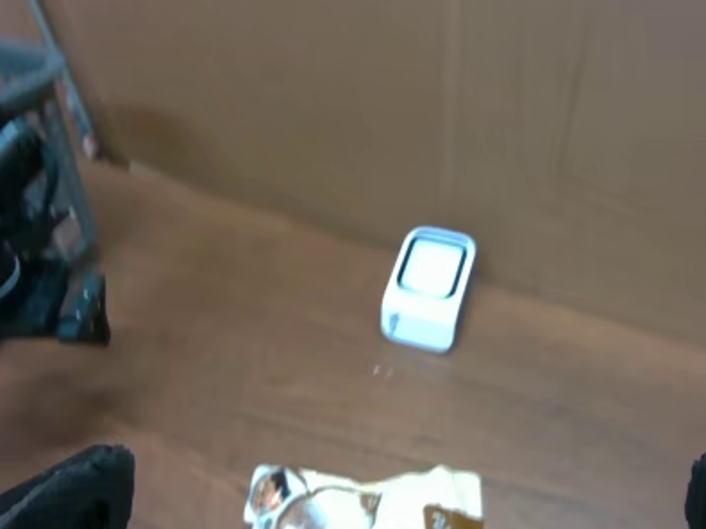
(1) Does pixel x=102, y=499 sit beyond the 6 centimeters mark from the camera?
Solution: Yes
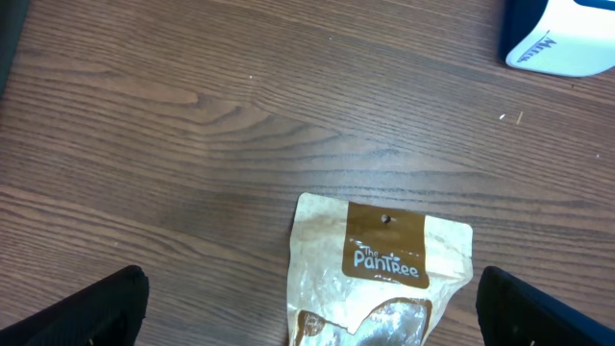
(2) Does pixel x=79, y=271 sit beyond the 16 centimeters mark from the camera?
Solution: Yes
